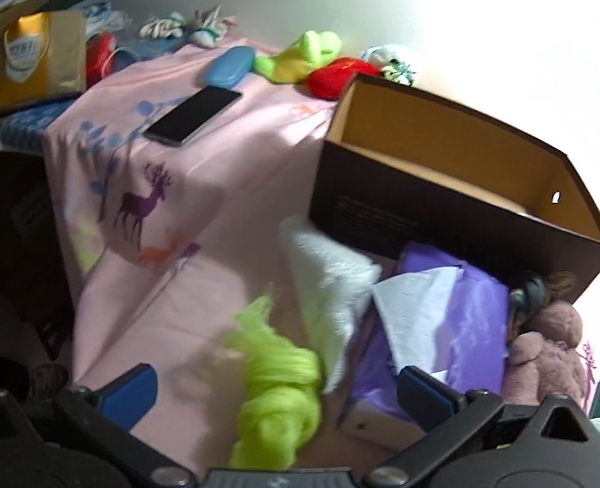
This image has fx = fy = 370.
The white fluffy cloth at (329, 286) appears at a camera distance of 26.8 centimeters.
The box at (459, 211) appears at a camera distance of 29.4 centimeters.
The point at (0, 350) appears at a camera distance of 93.8 centimeters.
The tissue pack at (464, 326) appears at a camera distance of 23.8 centimeters.
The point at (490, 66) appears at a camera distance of 62.2 centimeters.
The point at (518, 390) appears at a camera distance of 25.1 centimeters.
